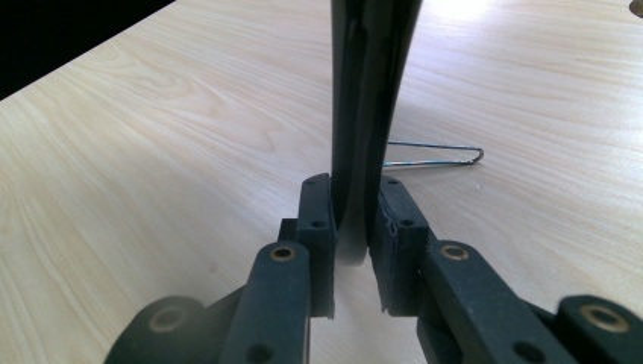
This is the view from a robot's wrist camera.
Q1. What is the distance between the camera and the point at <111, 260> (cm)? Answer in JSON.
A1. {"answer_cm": 21.0}

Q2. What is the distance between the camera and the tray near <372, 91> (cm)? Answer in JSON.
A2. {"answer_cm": 6.7}

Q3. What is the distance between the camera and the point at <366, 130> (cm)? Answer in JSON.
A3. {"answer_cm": 7.3}

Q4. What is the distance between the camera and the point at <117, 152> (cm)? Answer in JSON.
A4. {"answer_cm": 28.1}

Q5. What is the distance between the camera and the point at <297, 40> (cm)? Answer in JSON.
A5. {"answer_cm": 33.8}

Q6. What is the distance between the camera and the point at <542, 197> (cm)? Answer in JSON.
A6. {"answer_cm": 17.9}

